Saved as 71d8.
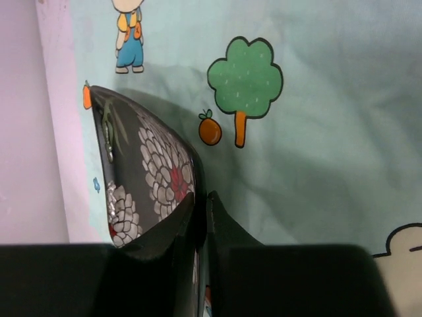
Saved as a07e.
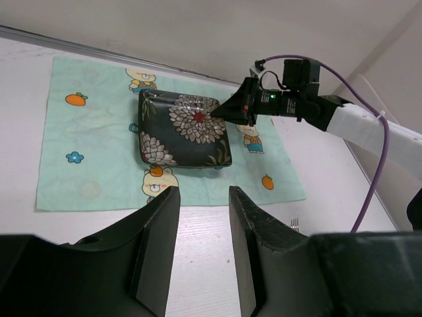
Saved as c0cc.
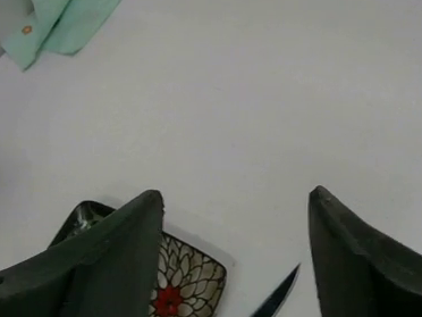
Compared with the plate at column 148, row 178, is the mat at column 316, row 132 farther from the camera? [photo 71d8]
No
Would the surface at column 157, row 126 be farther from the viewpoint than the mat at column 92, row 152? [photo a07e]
Yes
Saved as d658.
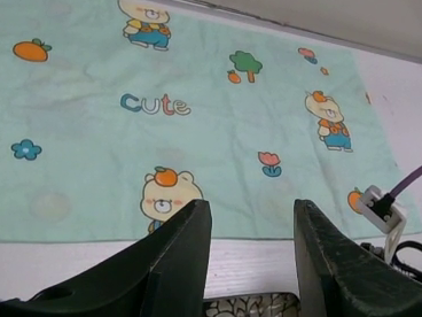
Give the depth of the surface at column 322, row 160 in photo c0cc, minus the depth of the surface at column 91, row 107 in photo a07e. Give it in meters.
-0.086 meters
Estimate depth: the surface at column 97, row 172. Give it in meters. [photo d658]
Around 0.486 meters
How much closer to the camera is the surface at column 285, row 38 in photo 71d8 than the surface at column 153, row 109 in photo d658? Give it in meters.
0.434 meters
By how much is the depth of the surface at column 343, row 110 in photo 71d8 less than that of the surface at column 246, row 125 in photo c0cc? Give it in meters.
0.372 meters
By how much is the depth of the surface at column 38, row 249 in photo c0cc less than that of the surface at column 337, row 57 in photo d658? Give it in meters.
0.263 meters
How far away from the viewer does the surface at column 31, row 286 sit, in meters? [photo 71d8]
Around 0.030 meters
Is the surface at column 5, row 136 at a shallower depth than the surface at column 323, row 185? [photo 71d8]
No
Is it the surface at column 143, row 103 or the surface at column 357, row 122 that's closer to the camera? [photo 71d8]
The surface at column 357, row 122
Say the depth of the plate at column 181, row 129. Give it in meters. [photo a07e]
Around 0.568 meters
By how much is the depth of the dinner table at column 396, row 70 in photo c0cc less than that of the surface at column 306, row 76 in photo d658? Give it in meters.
0.258 meters
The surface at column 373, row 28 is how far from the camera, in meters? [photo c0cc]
Around 0.484 meters
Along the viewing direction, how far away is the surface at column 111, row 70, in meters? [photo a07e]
Around 0.593 meters
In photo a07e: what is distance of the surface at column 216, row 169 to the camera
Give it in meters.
Around 0.562 meters
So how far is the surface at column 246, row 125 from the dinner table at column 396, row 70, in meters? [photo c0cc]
Around 0.167 meters
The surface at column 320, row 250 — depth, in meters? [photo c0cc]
Around 0.129 meters
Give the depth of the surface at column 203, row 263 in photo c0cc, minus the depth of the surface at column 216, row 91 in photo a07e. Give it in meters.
-0.322 meters
